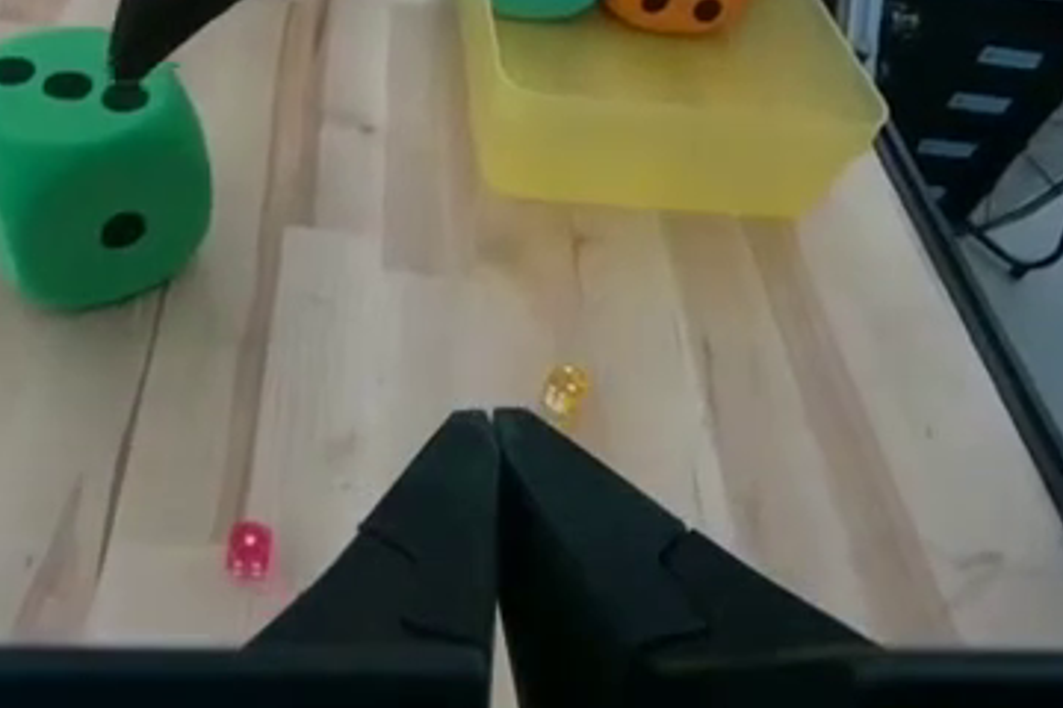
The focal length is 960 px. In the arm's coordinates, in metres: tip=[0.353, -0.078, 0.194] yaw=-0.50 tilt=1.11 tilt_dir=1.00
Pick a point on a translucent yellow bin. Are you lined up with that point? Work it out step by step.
Translucent yellow bin: pixel (624, 119)
Spot straight below the gripper: below the picture
Offset right in the picture: about 0.108 m
Offset up in the picture: about 0.278 m
Picture right, in the arm's axes = (cos(yaw), sin(yaw)) = (cos(-0.50), sin(-0.50)) = (0.878, -0.479)
Picture up, in the arm's axes = (-sin(yaw), cos(yaw)) = (0.479, 0.878)
Move = offset right * picture right + offset up * picture up = 0.108 * (0.878, -0.479) + 0.278 * (0.479, 0.878) = (0.228, 0.192) m
Goal = tip + move = (0.353, -0.078) + (0.228, 0.192) = (0.581, 0.114) m
Length of the move = sqrt(0.228^2 + 0.192^2) = 0.298 m
Lined up (within 0.02 m)? 0.298 >= 0.02, so no
